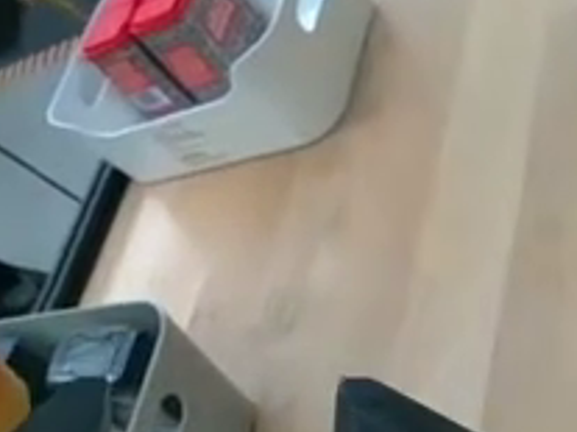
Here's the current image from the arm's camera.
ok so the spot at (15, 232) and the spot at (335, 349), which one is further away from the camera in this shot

The spot at (15, 232), by depth.

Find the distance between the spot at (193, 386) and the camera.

The camera is 417 millimeters from the spot at (193, 386).

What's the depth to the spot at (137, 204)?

Its depth is about 632 millimeters.

